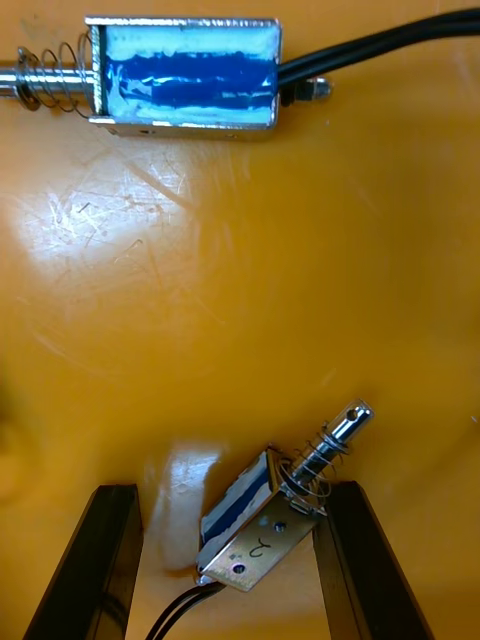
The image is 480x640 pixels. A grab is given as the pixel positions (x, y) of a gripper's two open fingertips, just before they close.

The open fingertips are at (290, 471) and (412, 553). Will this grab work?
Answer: No

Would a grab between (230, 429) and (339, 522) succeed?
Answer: Yes

